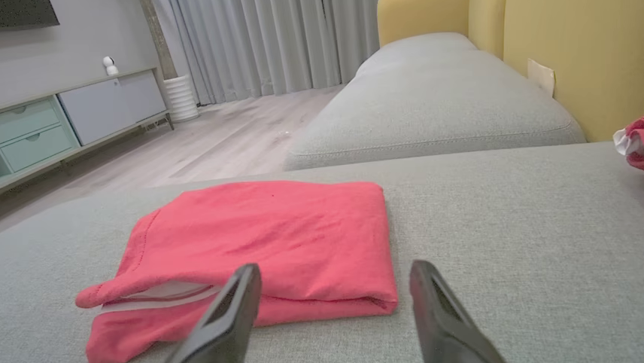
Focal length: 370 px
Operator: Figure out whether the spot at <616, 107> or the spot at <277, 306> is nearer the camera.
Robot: the spot at <277, 306>
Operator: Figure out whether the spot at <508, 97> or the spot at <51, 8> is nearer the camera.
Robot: the spot at <508, 97>
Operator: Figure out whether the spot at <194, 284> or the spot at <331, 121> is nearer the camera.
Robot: the spot at <194, 284>
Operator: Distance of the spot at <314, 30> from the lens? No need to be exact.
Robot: 384 cm
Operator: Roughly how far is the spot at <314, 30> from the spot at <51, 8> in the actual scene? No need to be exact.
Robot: 212 cm
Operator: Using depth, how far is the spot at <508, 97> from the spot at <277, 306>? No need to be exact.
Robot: 70 cm
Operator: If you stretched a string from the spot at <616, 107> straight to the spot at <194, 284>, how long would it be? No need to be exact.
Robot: 66 cm
